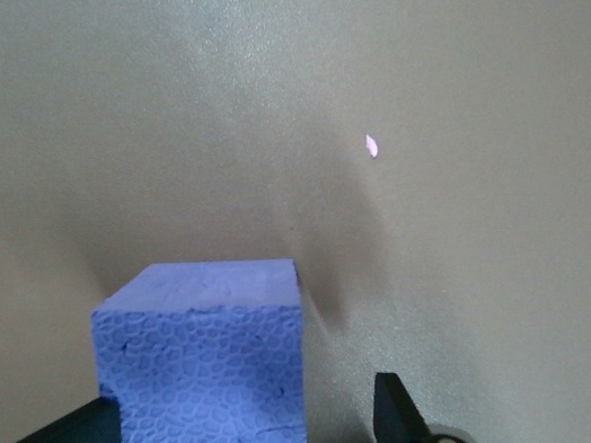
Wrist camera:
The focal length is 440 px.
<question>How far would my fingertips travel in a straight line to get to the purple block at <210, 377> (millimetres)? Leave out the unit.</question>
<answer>48</answer>
